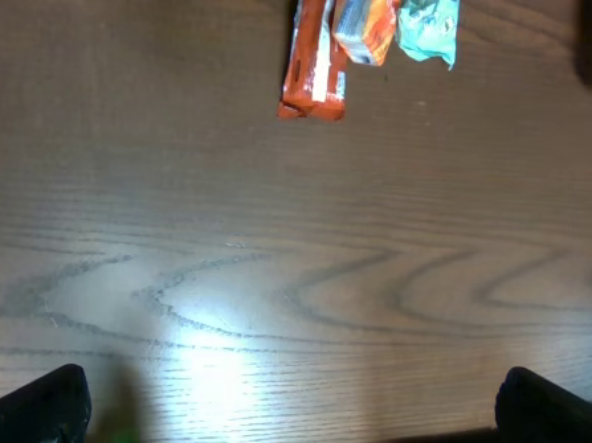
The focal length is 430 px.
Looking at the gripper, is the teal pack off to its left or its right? right
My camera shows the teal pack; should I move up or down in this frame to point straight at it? up
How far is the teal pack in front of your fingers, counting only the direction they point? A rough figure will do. 263 millimetres
